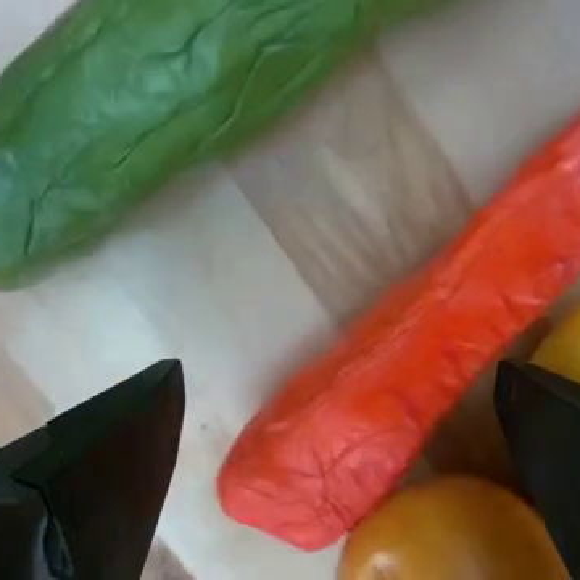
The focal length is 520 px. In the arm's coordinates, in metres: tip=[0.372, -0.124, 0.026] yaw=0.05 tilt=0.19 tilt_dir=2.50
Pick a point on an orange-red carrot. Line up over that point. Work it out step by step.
Orange-red carrot: at (324, 451)
Going straight down, the gripper lands at: (341, 378)
Gap right in the picture ≈ -0.003 m
Gap up in the picture ≈ -0.017 m
Picture right, in the arm's axes = (cos(yaw), sin(yaw)) = (cos(0.05), sin(0.05)) = (0.999, 0.050)
Picture up, in the arm's axes = (-sin(yaw), cos(yaw)) = (-0.050, 0.999)
Move = gap right * picture right + gap up * picture up = -0.003 * (0.999, 0.050) + (-0.017) * (-0.050, 0.999) = (-0.002, -0.017) m
New position = tip + move = (0.372, -0.124) + (-0.002, -0.017) = (0.370, -0.141) m
Distance to move = sqrt((-0.002)^2 + (-0.017)^2) = 0.017 m
Already lined up (within 0.02 m)? 0.017 < 0.02, so yes
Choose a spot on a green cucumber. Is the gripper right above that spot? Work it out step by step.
Green cucumber: at (152, 79)
Going straight down, the gripper lands at: (341, 378)
Gap right in the picture ≈ -0.032 m
Gap up in the picture ≈ 0.060 m
Picture right, in the arm's axes = (cos(yaw), sin(yaw)) = (cos(0.05), sin(0.05)) = (0.999, 0.050)
Picture up, in the arm's axes = (-sin(yaw), cos(yaw)) = (-0.050, 0.999)
Move = gap right * picture right + gap up * picture up = -0.032 * (0.999, 0.050) + 0.060 * (-0.050, 0.999) = (-0.035, 0.058) m
New position = tip + move = (0.372, -0.124) + (-0.035, 0.058) = (0.337, -0.066) m
Distance to move = sqrt((-0.035)^2 + 0.058^2) = 0.068 m
Lined up (within 0.02 m)? 0.068 >= 0.02, so no
